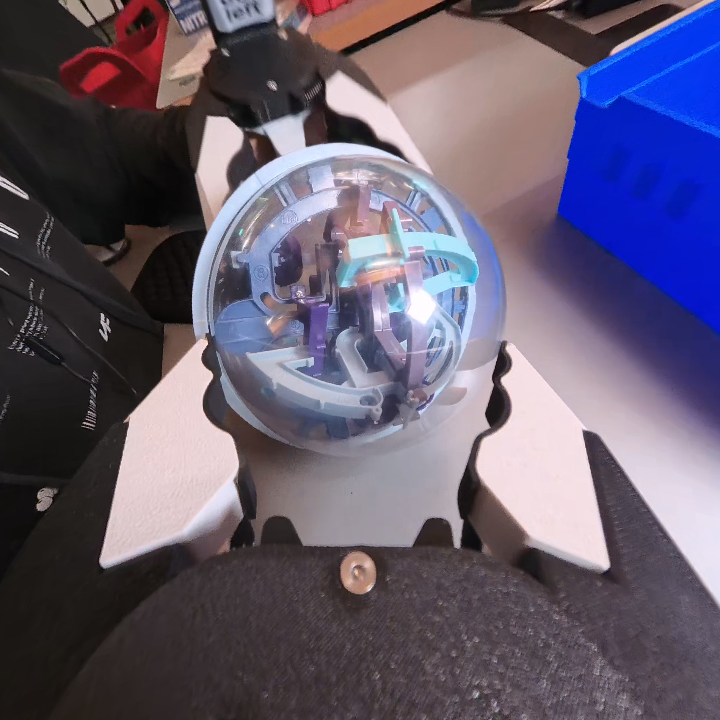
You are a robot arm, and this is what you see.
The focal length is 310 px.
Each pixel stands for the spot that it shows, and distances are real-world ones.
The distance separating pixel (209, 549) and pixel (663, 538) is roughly 8.9 cm.
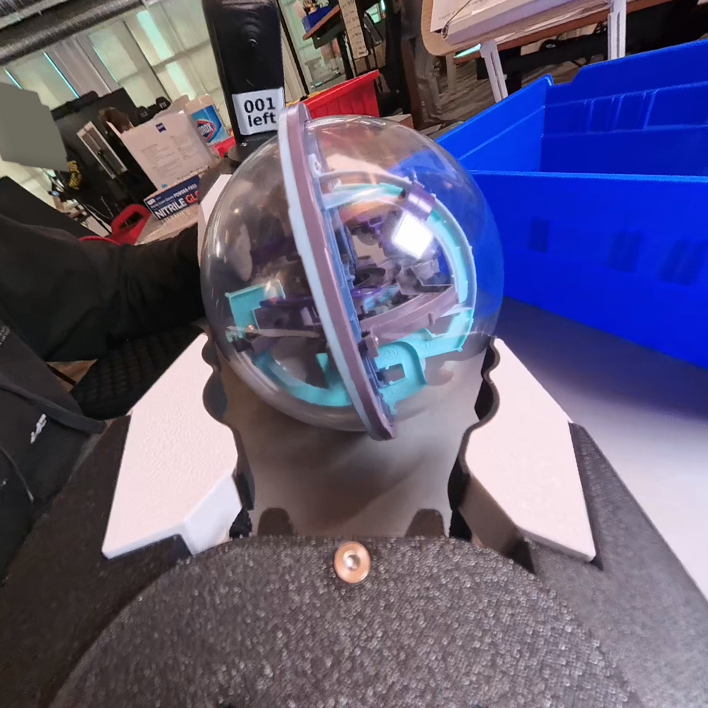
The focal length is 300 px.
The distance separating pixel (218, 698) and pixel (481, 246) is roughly 13.0 cm.
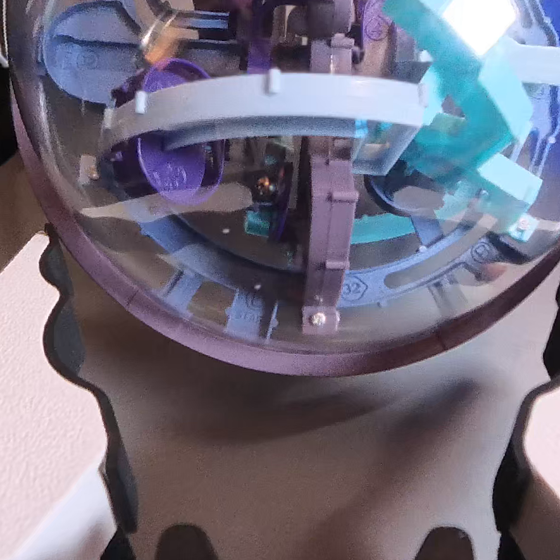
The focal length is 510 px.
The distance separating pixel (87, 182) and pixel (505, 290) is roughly 9.4 cm.
